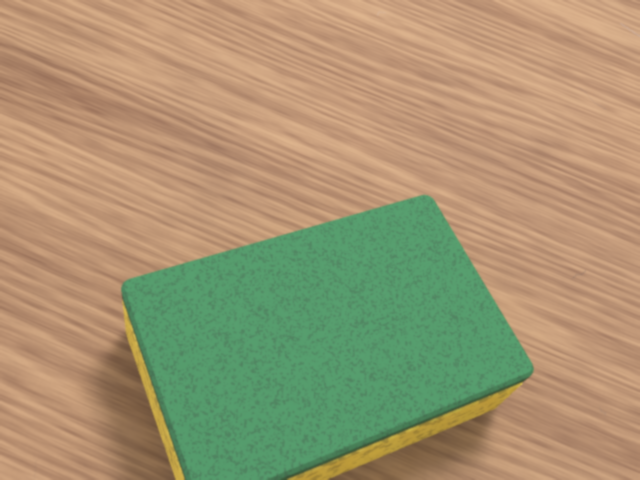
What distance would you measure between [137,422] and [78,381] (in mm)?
21

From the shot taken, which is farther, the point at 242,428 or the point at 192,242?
the point at 192,242

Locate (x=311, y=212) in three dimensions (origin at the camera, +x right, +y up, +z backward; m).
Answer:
(-0.003, 0.010, -0.261)

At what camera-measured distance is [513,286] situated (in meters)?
0.259

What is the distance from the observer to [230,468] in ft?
0.592

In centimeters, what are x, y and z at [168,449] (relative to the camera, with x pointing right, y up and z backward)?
(-4.0, -5.6, -19.9)

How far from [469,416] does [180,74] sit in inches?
6.44

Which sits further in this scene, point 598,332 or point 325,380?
point 598,332

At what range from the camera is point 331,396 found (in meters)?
0.194

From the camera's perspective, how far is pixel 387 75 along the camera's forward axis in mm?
303

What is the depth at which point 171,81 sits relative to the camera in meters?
0.282

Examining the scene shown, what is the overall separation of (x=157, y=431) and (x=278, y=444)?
4.4 cm

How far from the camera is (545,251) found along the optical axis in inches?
10.59

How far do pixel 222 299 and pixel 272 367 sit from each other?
2.4 cm

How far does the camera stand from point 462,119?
11.69 inches

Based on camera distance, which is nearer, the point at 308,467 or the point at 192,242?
the point at 308,467

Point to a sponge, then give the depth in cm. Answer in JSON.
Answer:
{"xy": [320, 346], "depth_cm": 20.2}

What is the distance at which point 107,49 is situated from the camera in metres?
0.285
